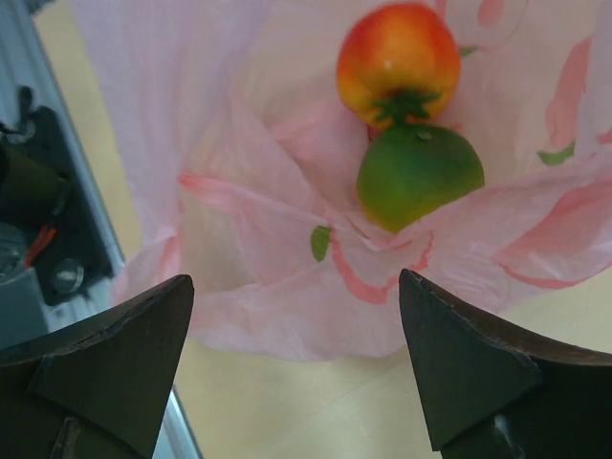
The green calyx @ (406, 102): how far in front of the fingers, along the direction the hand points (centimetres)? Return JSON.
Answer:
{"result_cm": 12.7}
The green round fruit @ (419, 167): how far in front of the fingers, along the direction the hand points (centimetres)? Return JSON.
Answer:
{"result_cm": 8.9}
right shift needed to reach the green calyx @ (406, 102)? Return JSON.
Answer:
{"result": true}
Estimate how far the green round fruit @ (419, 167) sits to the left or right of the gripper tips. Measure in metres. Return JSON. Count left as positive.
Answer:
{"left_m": -0.071}
